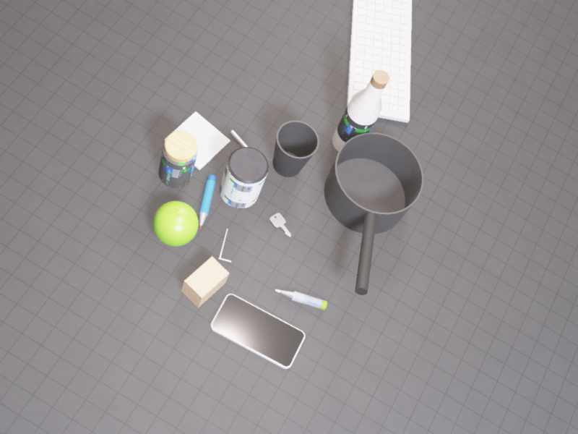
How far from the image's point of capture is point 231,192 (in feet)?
5.422

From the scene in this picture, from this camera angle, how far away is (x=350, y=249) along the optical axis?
1.714 meters

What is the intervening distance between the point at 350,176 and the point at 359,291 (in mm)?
303

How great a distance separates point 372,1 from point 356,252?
1.921 feet

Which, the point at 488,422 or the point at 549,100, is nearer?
the point at 488,422

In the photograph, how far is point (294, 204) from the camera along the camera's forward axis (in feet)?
5.674

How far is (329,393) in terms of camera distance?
1586 millimetres

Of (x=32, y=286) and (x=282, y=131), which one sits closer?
(x=32, y=286)

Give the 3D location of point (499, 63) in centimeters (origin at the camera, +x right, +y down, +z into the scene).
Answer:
(45.7, -33.3, 198.1)

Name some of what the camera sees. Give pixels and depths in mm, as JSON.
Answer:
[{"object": "box", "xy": [204, 281], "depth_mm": 1571}, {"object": "cup", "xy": [295, 145], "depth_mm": 1749}]

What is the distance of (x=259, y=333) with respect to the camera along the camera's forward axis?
1.598m

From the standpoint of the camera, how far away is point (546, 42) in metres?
2.035

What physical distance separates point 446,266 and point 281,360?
1.253 ft

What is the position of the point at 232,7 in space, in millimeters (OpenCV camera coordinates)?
(-118, -434, 1895)

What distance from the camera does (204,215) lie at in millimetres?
1665

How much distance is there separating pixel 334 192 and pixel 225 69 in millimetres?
356

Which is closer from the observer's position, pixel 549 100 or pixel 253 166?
pixel 253 166

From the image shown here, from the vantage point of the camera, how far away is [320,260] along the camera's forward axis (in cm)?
169.1
